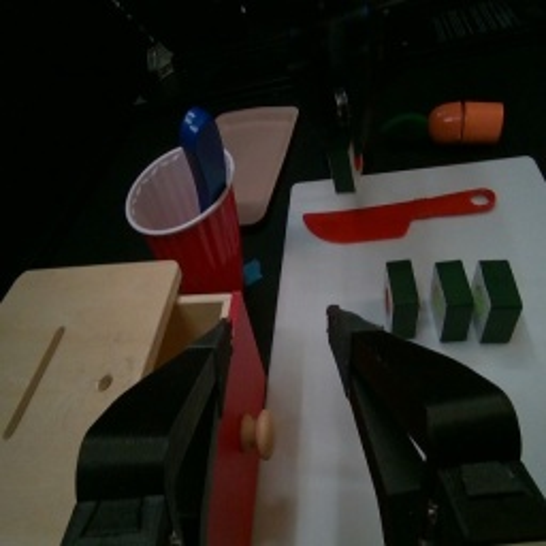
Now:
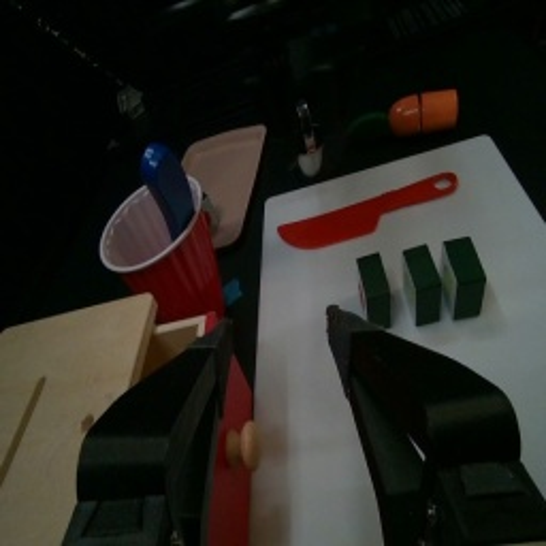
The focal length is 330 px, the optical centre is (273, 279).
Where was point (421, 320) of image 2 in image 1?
[447, 337]
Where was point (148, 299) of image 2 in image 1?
[173, 267]
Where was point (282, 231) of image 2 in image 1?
[308, 220]
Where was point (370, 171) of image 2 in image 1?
[403, 174]
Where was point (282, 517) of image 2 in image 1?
[289, 509]
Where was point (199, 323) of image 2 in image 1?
[223, 300]
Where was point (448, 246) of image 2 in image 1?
[484, 266]
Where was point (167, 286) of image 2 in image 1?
[191, 257]
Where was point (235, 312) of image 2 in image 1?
[254, 294]
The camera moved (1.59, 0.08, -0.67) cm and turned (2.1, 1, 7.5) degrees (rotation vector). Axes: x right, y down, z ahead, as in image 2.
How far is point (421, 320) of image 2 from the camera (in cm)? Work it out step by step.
Match in image 1: (447, 337)
Lens distortion: small, but non-square pixels can throw off triangulation
Depth by eye ≈ 25.8 cm
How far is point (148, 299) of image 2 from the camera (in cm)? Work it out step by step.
Match in image 1: (173, 267)
Lens distortion: small
With the camera's turn undone = (173, 267) rotated by (-2.1, -1, -7.5) degrees = (167, 293)
Shift in x = 167 − 148 = 19 px
Pixels from centre = 167 − 273 = -106 px
Depth = (focal length × move right − pixels from centre × move ahead) / shift = (330 × 1.59 − (-106) × (-0.67)) / 19 = (524.7 − 71.02) / 19 = 453.68 / 19 = 23.9 cm
